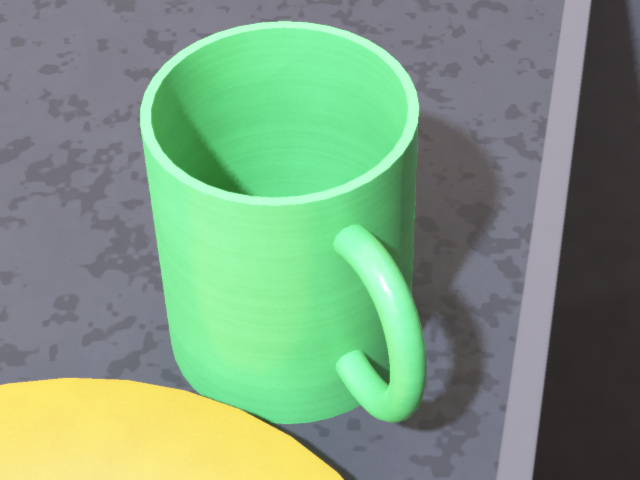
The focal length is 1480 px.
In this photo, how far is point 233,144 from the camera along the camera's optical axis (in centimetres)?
46.9

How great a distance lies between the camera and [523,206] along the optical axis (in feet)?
1.708

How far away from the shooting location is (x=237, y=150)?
0.471 meters

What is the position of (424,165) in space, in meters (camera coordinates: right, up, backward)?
(0.038, 0.027, -0.536)

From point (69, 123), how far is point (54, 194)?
0.038 metres

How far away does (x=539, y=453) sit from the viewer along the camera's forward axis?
39.2 cm

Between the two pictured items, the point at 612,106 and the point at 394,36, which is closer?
the point at 612,106

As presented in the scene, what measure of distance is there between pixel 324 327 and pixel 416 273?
0.080m

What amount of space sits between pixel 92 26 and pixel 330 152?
16.6 cm

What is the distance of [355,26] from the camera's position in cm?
59.3

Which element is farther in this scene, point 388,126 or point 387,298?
point 388,126

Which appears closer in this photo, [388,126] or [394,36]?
[388,126]

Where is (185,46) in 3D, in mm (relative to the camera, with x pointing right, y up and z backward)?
(-53, 77, -587)

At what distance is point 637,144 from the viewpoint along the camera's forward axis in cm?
31.0

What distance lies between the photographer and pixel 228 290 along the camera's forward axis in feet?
1.368

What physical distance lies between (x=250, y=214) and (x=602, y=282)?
0.325ft

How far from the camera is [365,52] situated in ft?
1.426
